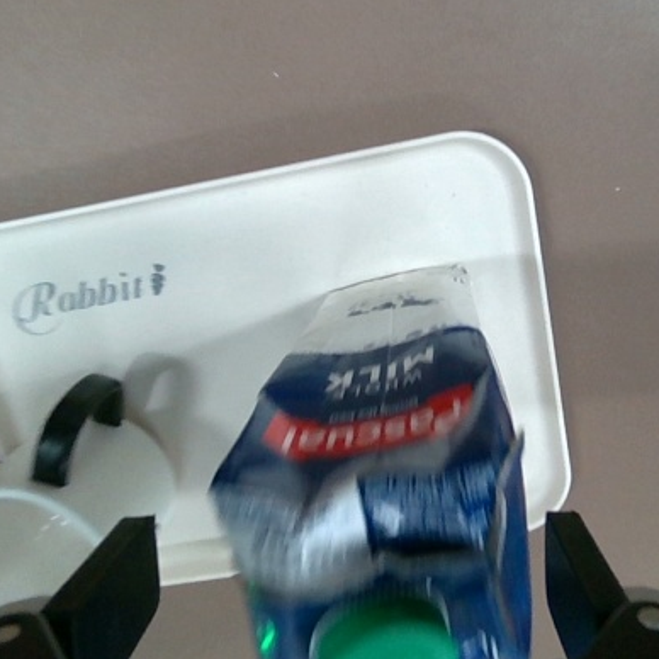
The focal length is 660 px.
Checking alignment with the cup at pixel 4,544: does the arm go left or right?
Answer:
Left.
If the gripper were to line up with the tray at pixel 177,291, would it shift left or right?
Answer:
Left.
Where along the depth axis is the cup at pixel 4,544, counting from the camera in m?
Answer:
0.297 m.
How deep is the tray at pixel 177,291 relative to the fingertips, in the gripper's pointing direction in m?
Answer:
0.184 m.
Which way, up or down in its own camera frame, should the end effector shift to point directly at the tray at pixel 177,291?
Answer:
Up.
